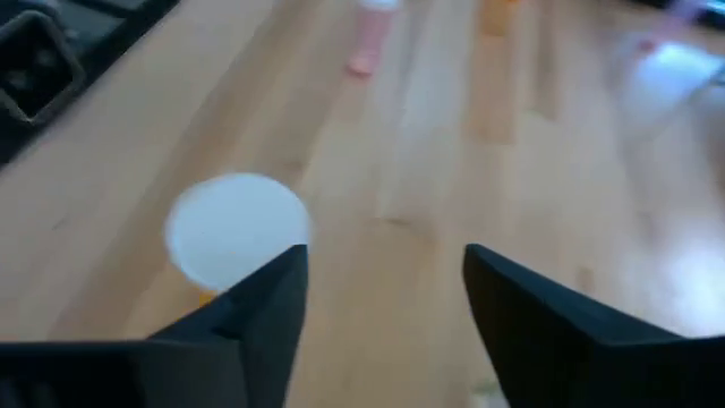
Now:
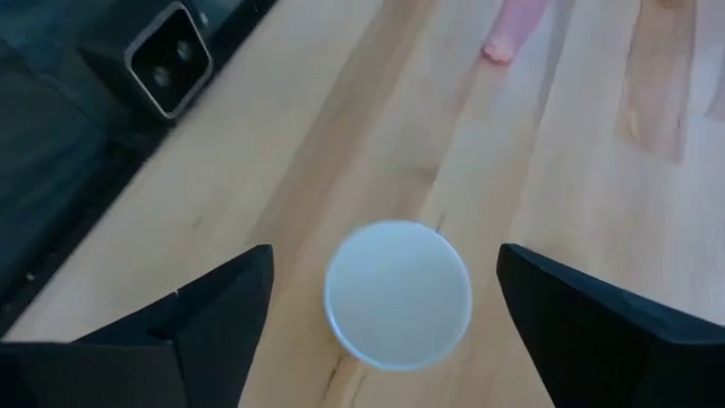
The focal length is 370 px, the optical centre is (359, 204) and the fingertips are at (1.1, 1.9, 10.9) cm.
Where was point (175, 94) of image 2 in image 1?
[37, 100]
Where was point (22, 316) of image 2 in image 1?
out of view
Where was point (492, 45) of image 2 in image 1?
[356, 62]
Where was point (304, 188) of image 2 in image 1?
[177, 185]
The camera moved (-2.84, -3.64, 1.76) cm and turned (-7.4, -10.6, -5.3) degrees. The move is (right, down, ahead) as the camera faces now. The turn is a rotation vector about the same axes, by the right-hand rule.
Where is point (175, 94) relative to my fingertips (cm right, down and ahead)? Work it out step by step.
Same point in image 1: (37, 100)
Lens distortion: small
Corrected for the turn = (37, 100) rotated by (7.4, 10.6, 5.3) degrees = (142, 39)
Parallax in y = 39 - 94 = -55 px
Pixels from centre = 39 - 204 = -165 px
Depth = (focal length × move down - pixels from centre × move ahead) / parallax = (370 × (-3.64) - (-165) × 1.76) / (-55) = (-1346.8 - (-290.4)) / (-55) = -1056.4 / (-55) = 19.2 cm
Right of the camera = (x - centre x) × depth / focal length = (175 - 359) × 19.2 / 370 = -9.5 cm
Down from the camera = (y - centre y) × depth / focal length = (94 - 204) × 19.2 / 370 = -5.7 cm
Offset = (right, down, depth) - fingertips = (-9.5, -5.7, 19.2) - (1.1, 1.9, 10.9) = (-10.6, -7.6, 8.3) cm
Between the fingers? no
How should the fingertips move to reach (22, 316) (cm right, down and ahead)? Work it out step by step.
Same point in image 1: out of view, so can't triangulate
Depth by eye ≈ 15.7 cm
Right of the camera ≈ -14.5 cm
Down from the camera ≈ 4.8 cm
Offset = (right, down, depth) - fingertips = (-14.5, 4.8, 15.7) - (1.1, 1.9, 10.9) = (-15.6, 2.9, 4.8) cm
Between the fingers? no
